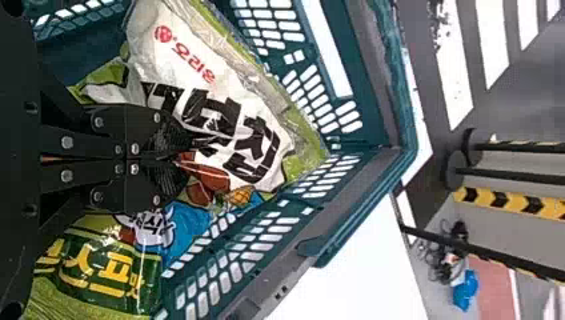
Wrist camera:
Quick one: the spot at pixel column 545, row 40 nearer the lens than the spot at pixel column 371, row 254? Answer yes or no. no
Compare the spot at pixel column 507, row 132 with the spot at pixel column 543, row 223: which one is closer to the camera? The spot at pixel column 543, row 223, it seems.
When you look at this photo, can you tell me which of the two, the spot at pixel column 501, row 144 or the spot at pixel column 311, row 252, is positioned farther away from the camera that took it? Farther: the spot at pixel column 501, row 144
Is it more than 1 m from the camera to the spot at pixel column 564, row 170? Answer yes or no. yes
